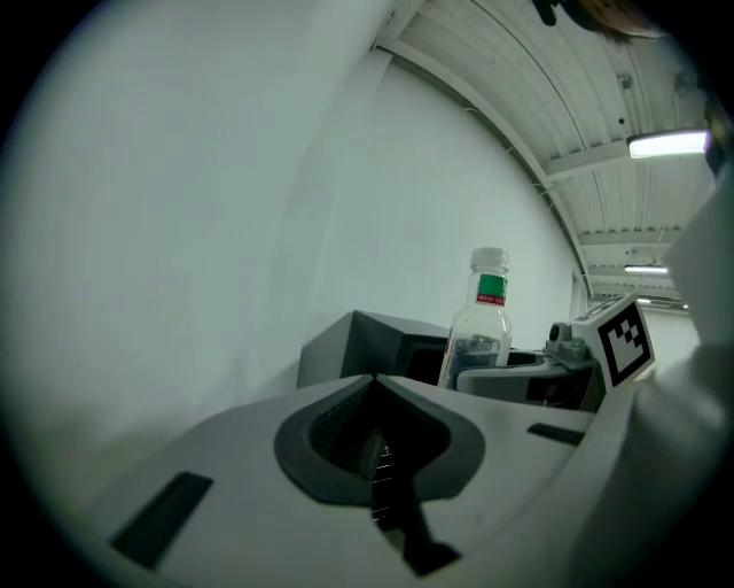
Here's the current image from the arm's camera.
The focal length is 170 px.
<question>How far off is pixel x=486, y=204 from whoever took this picture (cm)? Tell me briefly.</question>
<answer>Measured from the camera, pixel x=486, y=204 is 95.1 centimeters away.</answer>
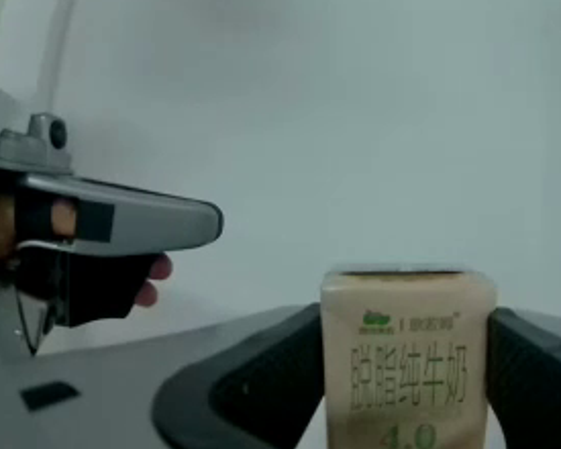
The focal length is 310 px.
<question>How far off is pixel x=145, y=5 from whoever took this picture (cm)? Tell me briefly.</question>
<answer>Measured from the camera, pixel x=145, y=5 is 39.9 centimeters away.</answer>
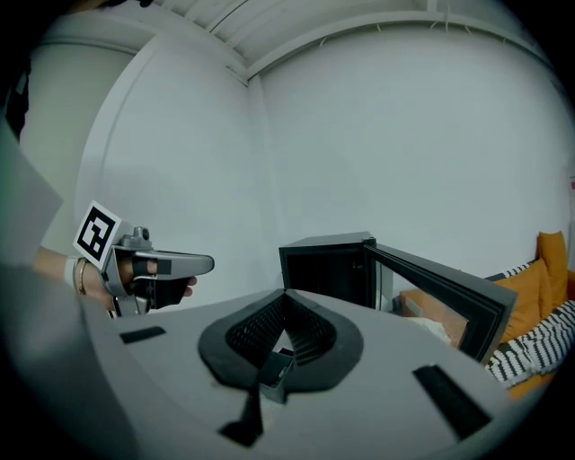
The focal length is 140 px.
<question>How far off is pixel x=171, y=175 from whoever took this picture (cm)? Tell me briefly.</question>
<answer>Measured from the camera, pixel x=171, y=175 is 50.7 centimeters away.</answer>
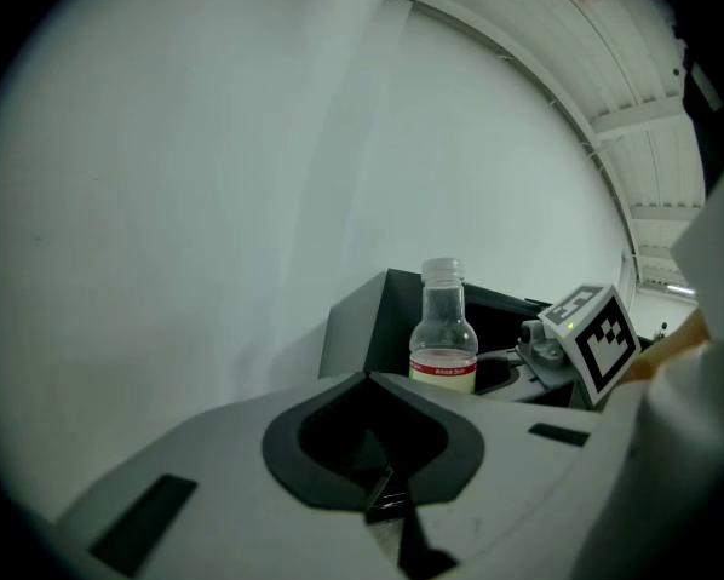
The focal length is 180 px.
<question>How far off is pixel x=247, y=246 from whoever took this picture (cm)? Tell me briefly.</question>
<answer>Measured from the camera, pixel x=247, y=246 is 45.2 centimeters away.</answer>
